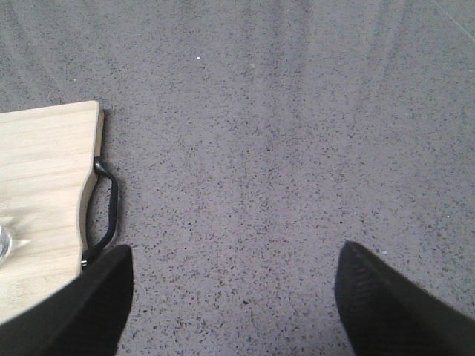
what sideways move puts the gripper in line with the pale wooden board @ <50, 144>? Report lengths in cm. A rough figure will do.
Left: 18 cm
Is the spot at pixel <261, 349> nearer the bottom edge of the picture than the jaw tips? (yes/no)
Yes
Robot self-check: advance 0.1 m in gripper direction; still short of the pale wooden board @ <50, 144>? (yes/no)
Yes
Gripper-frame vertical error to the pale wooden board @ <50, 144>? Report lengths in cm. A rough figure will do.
Down: 3 cm
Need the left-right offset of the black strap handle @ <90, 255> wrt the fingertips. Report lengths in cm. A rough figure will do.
Left: 11 cm
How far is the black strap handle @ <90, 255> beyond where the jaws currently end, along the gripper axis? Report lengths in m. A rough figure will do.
About 0.14 m
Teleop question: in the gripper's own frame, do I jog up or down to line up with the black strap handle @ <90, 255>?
Down
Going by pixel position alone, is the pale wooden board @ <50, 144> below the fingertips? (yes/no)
No
